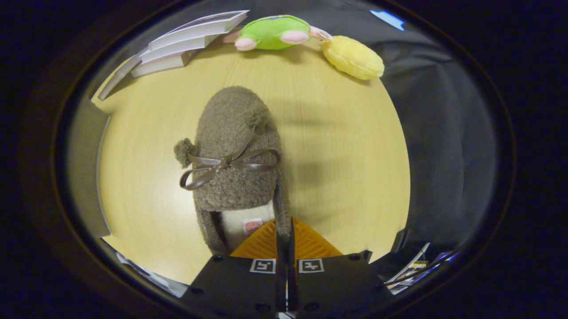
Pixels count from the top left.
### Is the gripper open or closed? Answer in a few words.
It looks closed.

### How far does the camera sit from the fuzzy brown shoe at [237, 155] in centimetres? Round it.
Approximately 10 cm

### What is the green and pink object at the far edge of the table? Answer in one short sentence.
It looks like a plush toy.

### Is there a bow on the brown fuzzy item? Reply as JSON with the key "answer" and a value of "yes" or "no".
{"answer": "yes"}

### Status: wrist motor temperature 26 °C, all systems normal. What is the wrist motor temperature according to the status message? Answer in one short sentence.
The wrist motor temperature is 26 °C.

